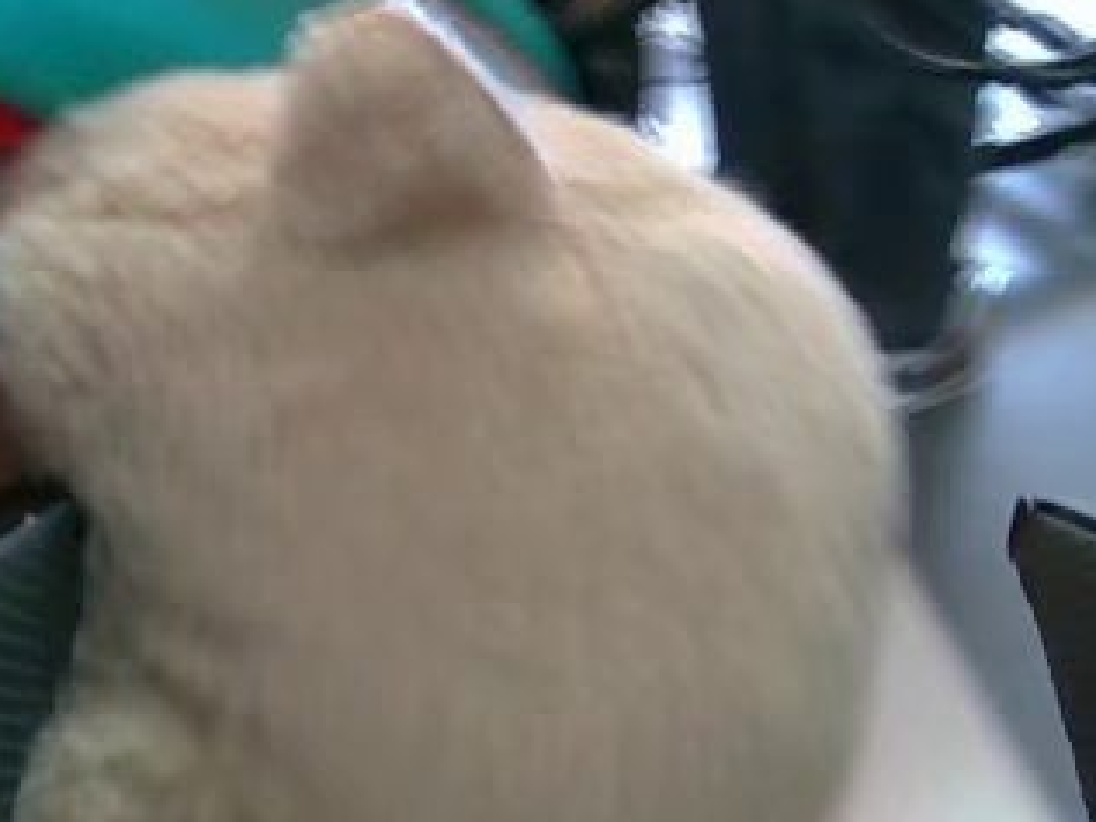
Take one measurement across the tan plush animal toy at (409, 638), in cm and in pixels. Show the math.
Real span ≈ 5.5 cm
Edges: (82, 629), (876, 653)
Span in pixels = sqrt((876 - 82)^2 + (653 - 629)^2) = 794 px
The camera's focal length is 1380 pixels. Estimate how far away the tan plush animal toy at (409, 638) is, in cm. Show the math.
Distance from the camera = focal length * real span / span in pixels = 1380 * 5.5 / 794 = 9.6 cm
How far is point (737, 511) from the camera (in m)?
0.09
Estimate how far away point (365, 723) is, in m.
0.09
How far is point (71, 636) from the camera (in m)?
0.09
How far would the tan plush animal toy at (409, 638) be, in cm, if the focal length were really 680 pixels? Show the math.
Distance from the camera = focal length * real span / span in pixels = 680 * 5.5 / 794 = 4.7 cm
